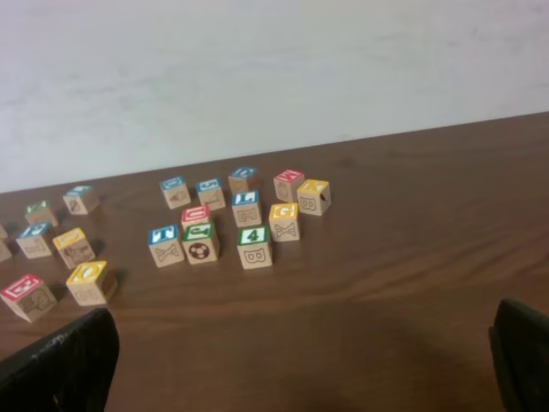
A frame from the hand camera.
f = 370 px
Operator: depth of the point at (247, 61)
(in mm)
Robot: About 554 mm.
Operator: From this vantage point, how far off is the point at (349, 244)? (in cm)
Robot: About 38.6 cm.
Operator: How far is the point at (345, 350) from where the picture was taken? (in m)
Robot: About 0.279 m.
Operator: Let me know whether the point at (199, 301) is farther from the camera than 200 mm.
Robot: Yes.
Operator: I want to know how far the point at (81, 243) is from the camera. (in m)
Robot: About 0.425 m.
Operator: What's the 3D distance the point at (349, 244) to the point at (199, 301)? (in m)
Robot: About 0.160 m.
